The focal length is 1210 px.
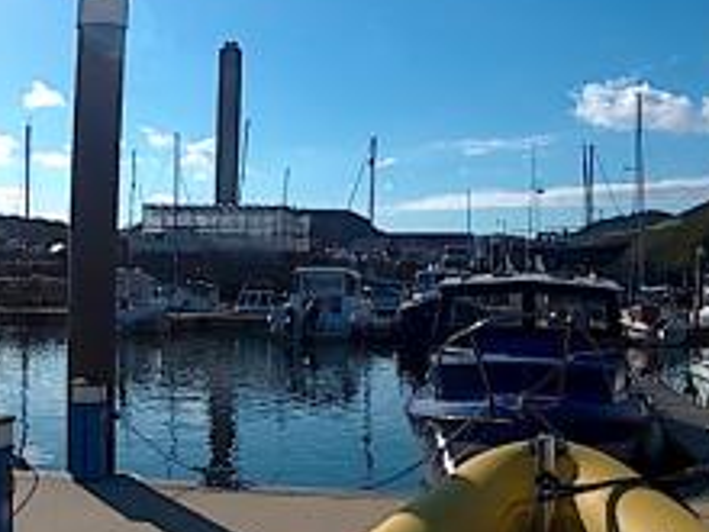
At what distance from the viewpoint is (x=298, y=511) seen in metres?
9.12

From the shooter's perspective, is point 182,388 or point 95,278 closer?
point 95,278

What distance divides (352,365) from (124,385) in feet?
25.1

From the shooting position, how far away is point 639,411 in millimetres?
12227

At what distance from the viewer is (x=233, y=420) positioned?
2411 cm

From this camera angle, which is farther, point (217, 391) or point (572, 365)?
point (217, 391)

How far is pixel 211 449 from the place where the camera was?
20655 mm

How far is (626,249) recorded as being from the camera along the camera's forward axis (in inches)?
3081

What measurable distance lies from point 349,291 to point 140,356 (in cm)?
1050

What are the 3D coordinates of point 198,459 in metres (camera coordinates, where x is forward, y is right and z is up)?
(19.64, -2.54, -3.13)

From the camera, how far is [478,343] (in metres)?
13.4

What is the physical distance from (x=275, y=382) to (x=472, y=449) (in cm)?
2083

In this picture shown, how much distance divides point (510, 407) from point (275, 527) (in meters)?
3.59

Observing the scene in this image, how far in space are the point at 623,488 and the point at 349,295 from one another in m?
39.1

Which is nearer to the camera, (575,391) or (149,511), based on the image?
(149,511)

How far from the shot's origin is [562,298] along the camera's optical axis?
1486 centimetres

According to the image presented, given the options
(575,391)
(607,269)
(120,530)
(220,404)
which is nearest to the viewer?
(120,530)

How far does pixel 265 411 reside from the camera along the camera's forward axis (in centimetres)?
2576

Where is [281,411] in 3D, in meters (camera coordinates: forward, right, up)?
(25.83, -1.56, -3.09)

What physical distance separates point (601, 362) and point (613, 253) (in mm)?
66838

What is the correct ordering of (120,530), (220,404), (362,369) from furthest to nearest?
(362,369), (220,404), (120,530)

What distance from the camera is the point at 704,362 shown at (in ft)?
62.8

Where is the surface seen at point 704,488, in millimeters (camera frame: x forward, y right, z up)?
(12848, 3668, -2333)
